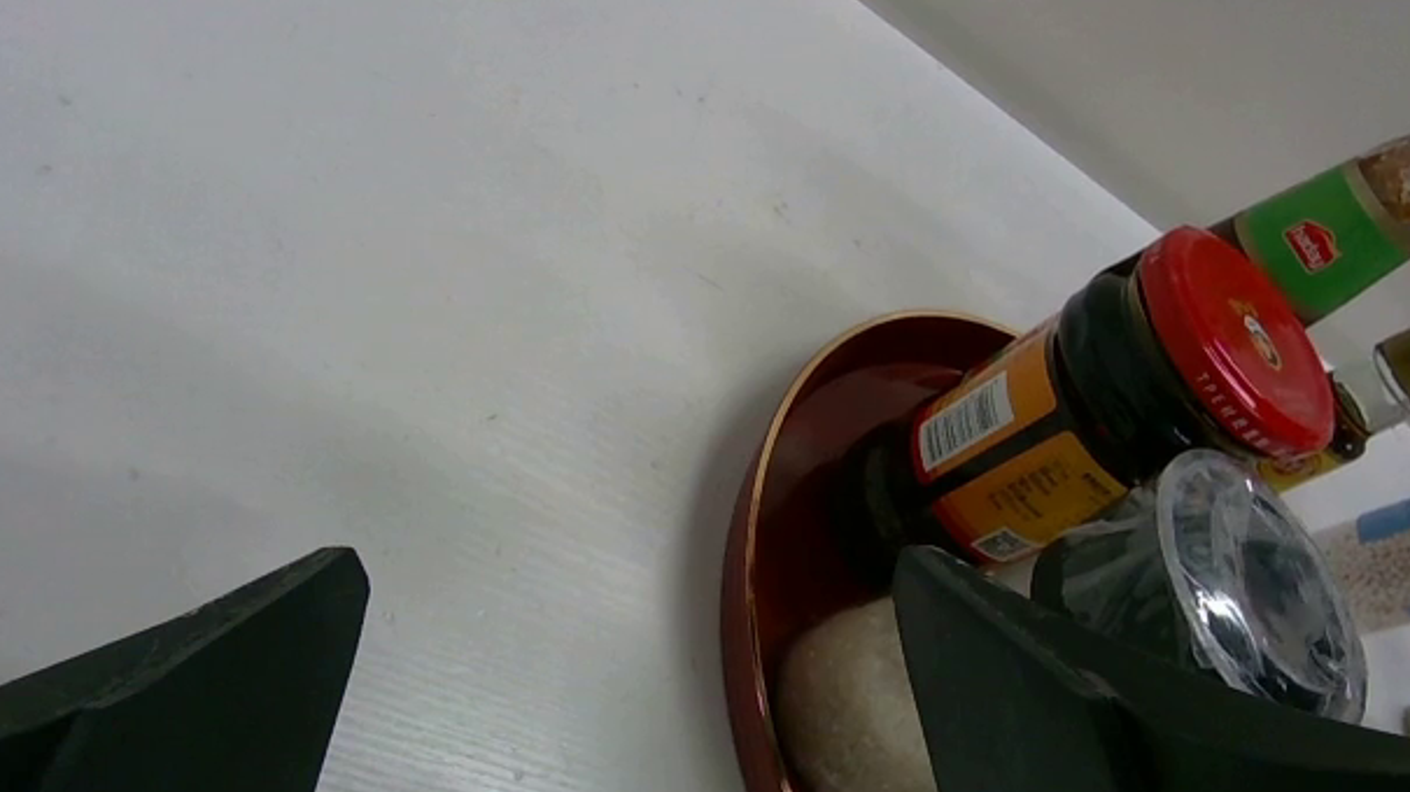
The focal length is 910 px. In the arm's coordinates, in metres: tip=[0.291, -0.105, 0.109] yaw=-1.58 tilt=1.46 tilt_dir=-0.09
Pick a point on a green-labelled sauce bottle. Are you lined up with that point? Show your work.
Green-labelled sauce bottle: at (1336, 231)
Spot straight below the gripper: (422, 715)
Gap right in the image ≈ 0.197 m
Gap up in the image ≈ 0.128 m
Image right, in the arm's axes = (cos(yaw), sin(yaw)) = (cos(-1.58), sin(-1.58)) = (-0.009, -1.000)
Image up, in the arm's axes = (-sin(yaw), cos(yaw)) = (1.000, -0.009)
Move = gap right × image right + gap up × image up = 0.197 × (-0.009, -1.000) + 0.128 × (1.000, -0.009) = (0.126, -0.198) m
Target = tip + move = (0.291, -0.105) + (0.126, -0.198) = (0.417, -0.303) m
Distance to move = √(0.126² + (-0.198)²) = 0.235 m
Lined up (within 0.02 m)? 0.235 ≥ 0.02, so no
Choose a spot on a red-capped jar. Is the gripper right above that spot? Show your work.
Red-capped jar: at (1171, 355)
Spot straight below the gripper: (422, 715)
Gap right in the image ≈ 0.126 m
Gap up in the image ≈ 0.071 m
Image right, in the arm's axes = (cos(yaw), sin(yaw)) = (cos(-1.58), sin(-1.58)) = (-0.009, -1.000)
Image up, in the arm's axes = (-sin(yaw), cos(yaw)) = (1.000, -0.009)
Move = gap right × image right + gap up × image up = 0.126 × (-0.009, -1.000) + 0.071 × (1.000, -0.009) = (0.070, -0.127) m
Target = tip + move = (0.291, -0.105) + (0.070, -0.127) = (0.361, -0.232) m
Distance to move = √(0.070² + (-0.127)²) = 0.145 m
Lined up (within 0.02 m)? 0.145 ≥ 0.02, so no
